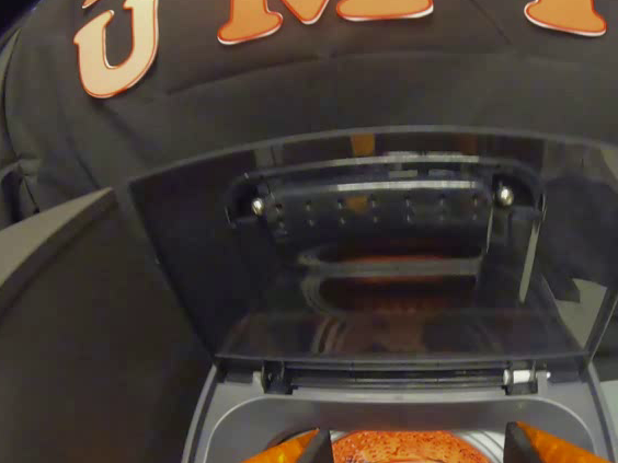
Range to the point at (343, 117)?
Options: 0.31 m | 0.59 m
0.59 m
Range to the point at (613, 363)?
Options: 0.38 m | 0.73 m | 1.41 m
0.73 m
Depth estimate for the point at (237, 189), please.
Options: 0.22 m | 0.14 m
0.22 m
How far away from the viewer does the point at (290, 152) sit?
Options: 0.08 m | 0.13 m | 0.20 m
0.20 m
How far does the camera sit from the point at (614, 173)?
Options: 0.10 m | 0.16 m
0.16 m
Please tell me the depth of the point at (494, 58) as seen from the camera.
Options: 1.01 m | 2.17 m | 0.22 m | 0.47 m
0.47 m
